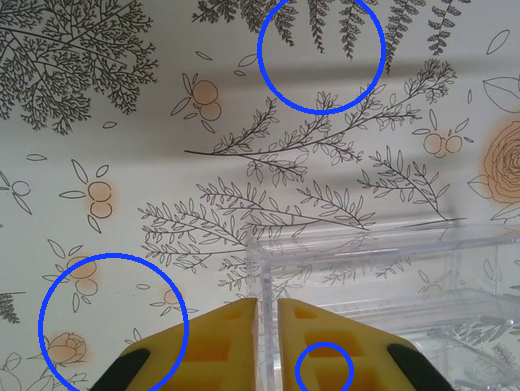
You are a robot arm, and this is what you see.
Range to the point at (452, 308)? The camera sees the point at (452, 308) at a depth of 169 millimeters.
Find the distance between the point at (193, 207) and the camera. The distance between the lens and the point at (193, 207) is 141 millimeters.
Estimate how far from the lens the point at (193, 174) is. The camera sees the point at (193, 174) at a depth of 138 millimeters.
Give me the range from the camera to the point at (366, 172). Measured from the camera, the point at (366, 172) is 145 millimeters away.
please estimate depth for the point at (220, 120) The distance between the lens and the point at (220, 120) is 133 millimeters.
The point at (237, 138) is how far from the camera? In this image, the depth of the point at (237, 138) is roughly 136 millimeters.
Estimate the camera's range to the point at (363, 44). Measured from the camera, the point at (363, 44) is 132 millimeters away.
